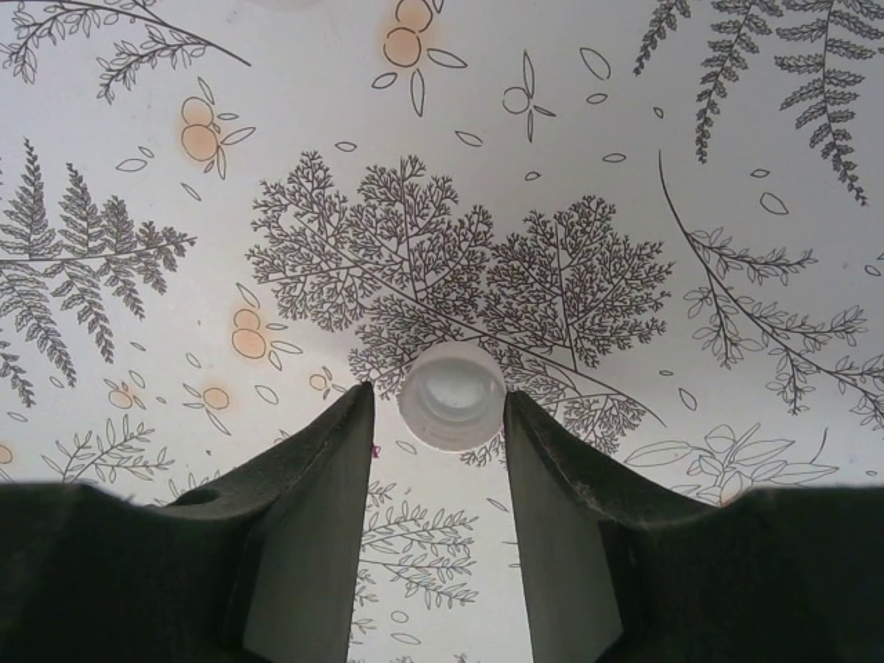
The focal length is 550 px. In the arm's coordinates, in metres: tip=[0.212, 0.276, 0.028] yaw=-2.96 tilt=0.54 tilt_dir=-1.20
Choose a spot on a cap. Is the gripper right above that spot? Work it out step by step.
Cap: at (453, 394)
Where the gripper would land: (443, 382)
Offset right in the picture ≈ 0.004 m
Offset up in the picture ≈ -0.003 m
Picture right, in the arm's axes = (cos(yaw), sin(yaw)) = (cos(-2.96), sin(-2.96)) = (-0.984, -0.181)
Picture up, in the arm's axes = (-sin(yaw), cos(yaw)) = (0.181, -0.984)
Move = offset right * picture right + offset up * picture up = 0.004 * (-0.984, -0.181) + (-0.003) * (0.181, -0.984) = (-0.004, 0.002) m
New position = tip + move = (0.212, 0.276) + (-0.004, 0.002) = (0.208, 0.278) m
Distance to move = sqrt((-0.004)^2 + 0.002^2) = 0.004 m
Lined up (within 0.02 m)? 0.004 < 0.02, so yes
